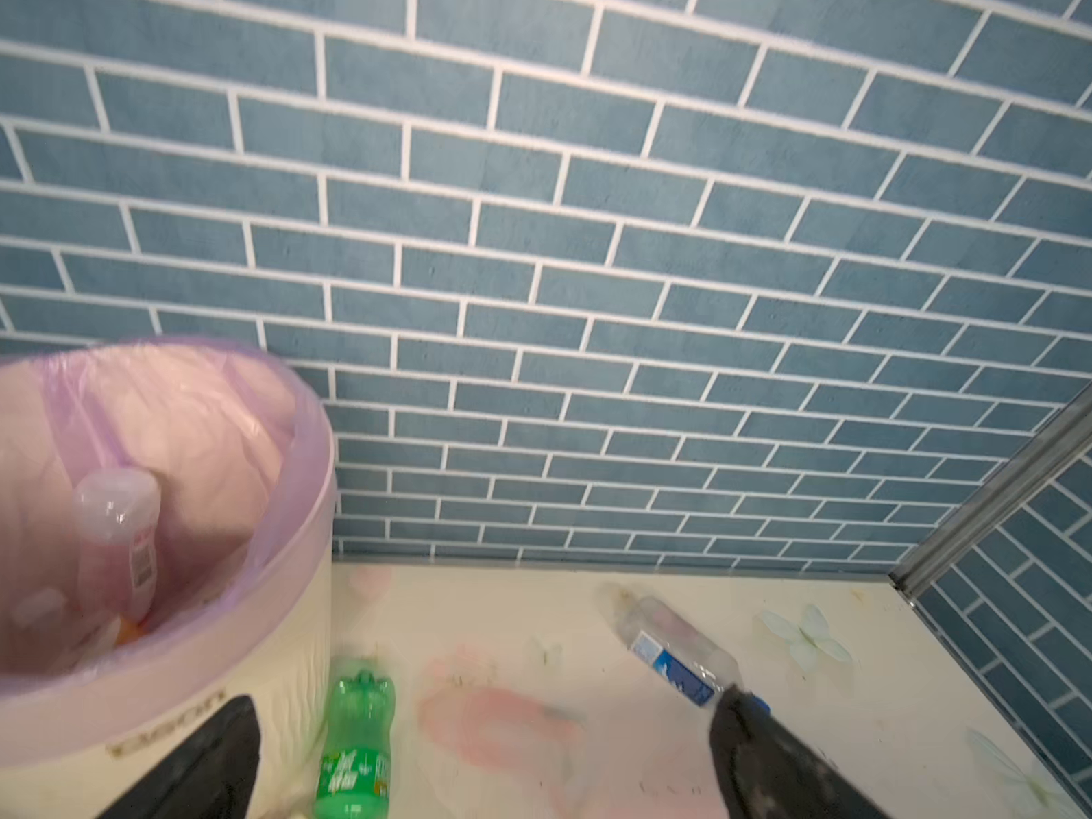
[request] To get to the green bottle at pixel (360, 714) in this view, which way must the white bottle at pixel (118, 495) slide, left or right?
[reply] right
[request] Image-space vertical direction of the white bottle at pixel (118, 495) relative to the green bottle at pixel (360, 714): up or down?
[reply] up
